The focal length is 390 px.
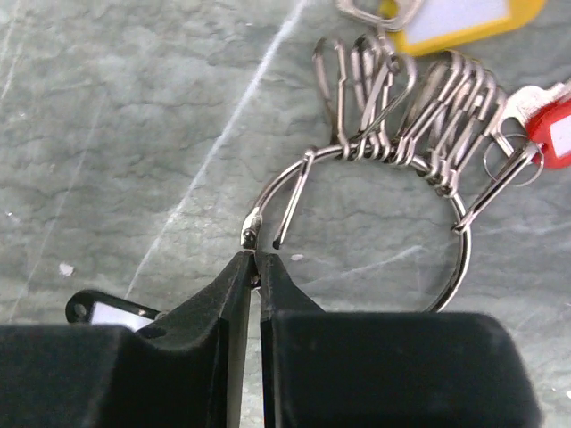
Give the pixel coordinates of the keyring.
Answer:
(467, 258)

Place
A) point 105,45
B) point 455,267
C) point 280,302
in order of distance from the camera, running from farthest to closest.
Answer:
point 455,267 → point 105,45 → point 280,302

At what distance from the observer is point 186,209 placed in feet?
0.48

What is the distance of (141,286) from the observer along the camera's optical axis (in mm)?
161

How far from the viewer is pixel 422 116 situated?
0.415 feet

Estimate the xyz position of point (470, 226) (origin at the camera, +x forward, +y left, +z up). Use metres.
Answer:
(0.144, -0.068, -0.005)

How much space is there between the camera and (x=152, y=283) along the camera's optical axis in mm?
160

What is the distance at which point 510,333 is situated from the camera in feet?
0.52

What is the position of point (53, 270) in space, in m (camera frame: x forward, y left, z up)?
(0.160, 0.099, -0.024)

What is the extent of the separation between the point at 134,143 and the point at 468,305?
14.3 centimetres

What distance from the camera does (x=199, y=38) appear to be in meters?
0.12

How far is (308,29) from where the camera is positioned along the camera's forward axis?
0.403 feet

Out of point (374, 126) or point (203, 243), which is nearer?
point (374, 126)

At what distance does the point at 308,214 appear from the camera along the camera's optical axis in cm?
14.5

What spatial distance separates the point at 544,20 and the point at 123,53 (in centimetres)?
13.4

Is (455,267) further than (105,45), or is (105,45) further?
(455,267)

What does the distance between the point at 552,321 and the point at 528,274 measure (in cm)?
2.5

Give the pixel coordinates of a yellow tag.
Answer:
[459, 18]
